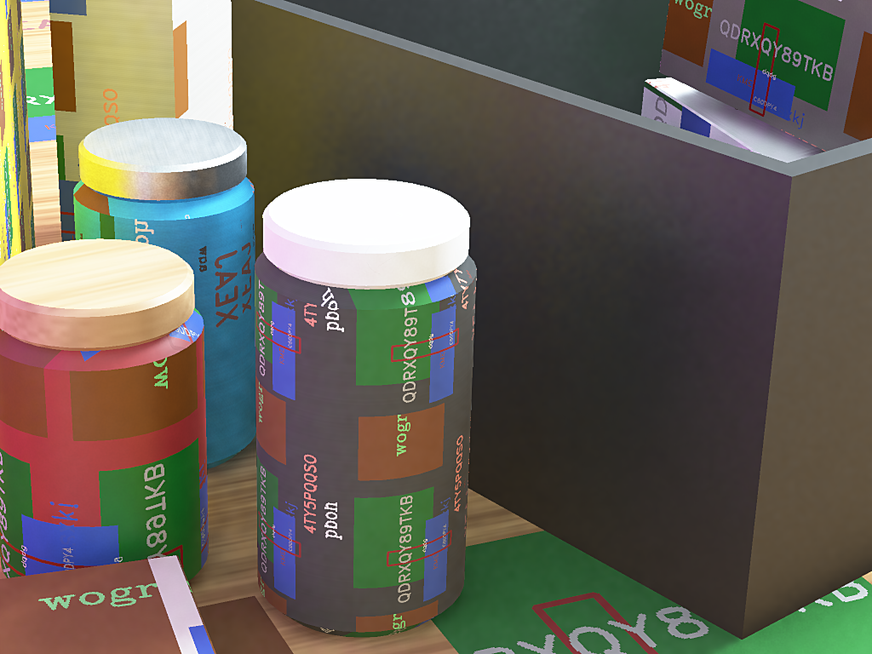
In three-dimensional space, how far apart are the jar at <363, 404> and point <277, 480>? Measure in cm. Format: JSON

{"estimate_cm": 4.7}

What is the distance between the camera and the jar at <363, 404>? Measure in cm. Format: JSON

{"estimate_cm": 60.9}

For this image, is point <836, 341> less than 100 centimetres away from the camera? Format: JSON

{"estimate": true}

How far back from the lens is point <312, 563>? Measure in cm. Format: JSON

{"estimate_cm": 63.6}

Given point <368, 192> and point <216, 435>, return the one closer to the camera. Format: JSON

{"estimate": "point <368, 192>"}

